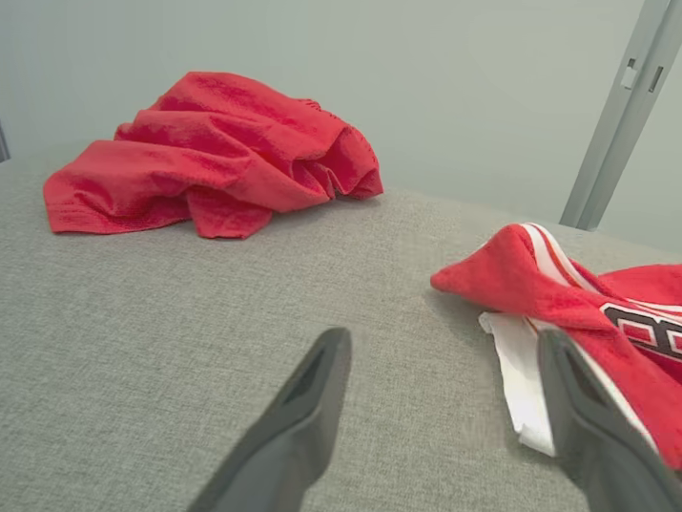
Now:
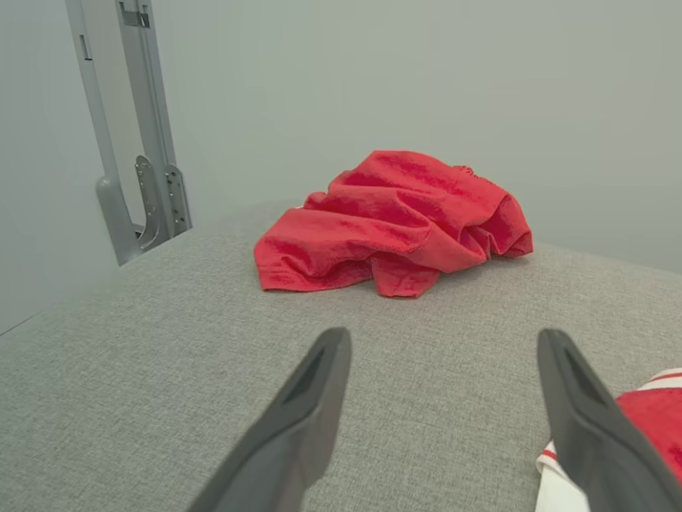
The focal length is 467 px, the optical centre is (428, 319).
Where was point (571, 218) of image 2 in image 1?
[443, 167]
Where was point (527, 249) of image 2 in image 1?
[377, 190]
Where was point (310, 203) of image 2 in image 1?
[119, 135]
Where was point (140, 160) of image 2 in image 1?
out of view
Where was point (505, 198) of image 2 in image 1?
[344, 130]
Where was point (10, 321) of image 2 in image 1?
out of view
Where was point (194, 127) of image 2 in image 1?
[9, 57]
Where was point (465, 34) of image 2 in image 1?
out of view
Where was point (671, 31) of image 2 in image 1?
out of view
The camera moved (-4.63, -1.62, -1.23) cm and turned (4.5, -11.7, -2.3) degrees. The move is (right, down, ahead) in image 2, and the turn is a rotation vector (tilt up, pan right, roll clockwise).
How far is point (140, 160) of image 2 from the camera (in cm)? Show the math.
Same point in image 1: out of view, so can't triangulate
Depth by eye ≈ 85.7 cm
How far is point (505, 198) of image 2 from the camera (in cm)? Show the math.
Same point in image 1: (344, 130)
Lens distortion: small
Corrected for the turn = (344, 130) rotated by (-4.5, 11.7, 2.3) degrees = (448, 173)
Disparity in x = 448 - 505 = -57 px
Pixels from centre = 448 - 428 = 20 px
Depth = (focal length · move right - pixels from centre · move ahead) / disparity = (467 · (-4.63) - 20 · (-1.23)) / (-57) = (-2162.21 - (-24.6)) / (-57) = -2137.61 / (-57) = 37.5 cm
